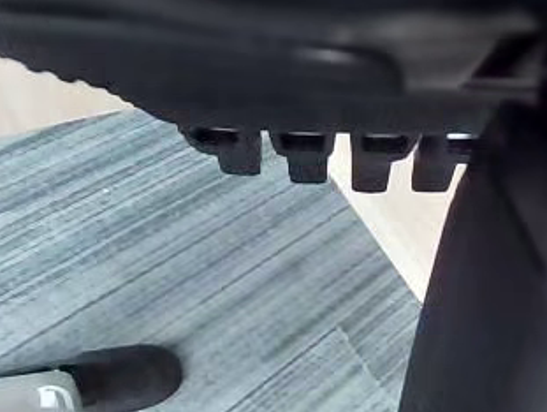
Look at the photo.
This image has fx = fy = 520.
> Tell me the distance from the camera to point x=384, y=245. Measure in inches. Round it. Tell me briefly.
Along the camera's viewing axis, point x=384, y=245 is 27 in out.
> Tell me whether point x=336, y=361 is closer to the camera than point x=426, y=319.
no
> Quick sanity check: point x=234, y=279 more than 60 in out from the camera?
no
> i need the depth for point x=299, y=375
Measure in inches. Round it. Tell me briefly.
The image puts point x=299, y=375 at a depth of 24 in.
> Camera distance of point x=398, y=264, in inches? Round it. Tell me briefly.
From the lens, point x=398, y=264 is about 27 in away.
